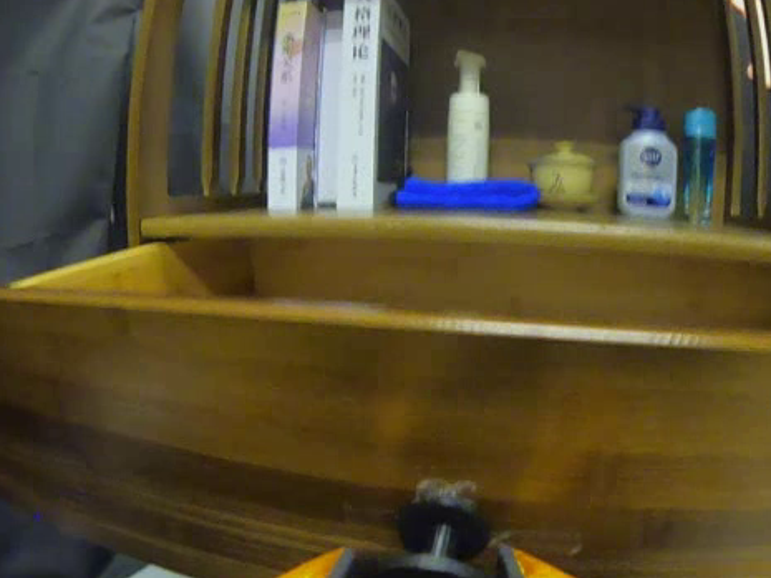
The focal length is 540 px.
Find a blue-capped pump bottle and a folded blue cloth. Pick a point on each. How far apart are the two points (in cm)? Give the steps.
Blue-capped pump bottle: pixel (645, 166), depth ≈ 50.7 cm
Folded blue cloth: pixel (465, 196), depth ≈ 48.1 cm
Offset in the image plane ≈ 19.7 cm
Depth offset = 50.7 − 48.1 = 2.6 cm
Distance = √(offset in the image plane² + depth offset²) = √(19.7² + 2.6²) = 19.9 cm
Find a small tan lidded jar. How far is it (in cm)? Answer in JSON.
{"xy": [564, 176], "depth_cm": 52.5}
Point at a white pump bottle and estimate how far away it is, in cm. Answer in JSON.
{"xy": [468, 121], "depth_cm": 51.2}
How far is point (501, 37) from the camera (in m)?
0.56
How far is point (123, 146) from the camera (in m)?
0.80
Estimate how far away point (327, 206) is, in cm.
50.6
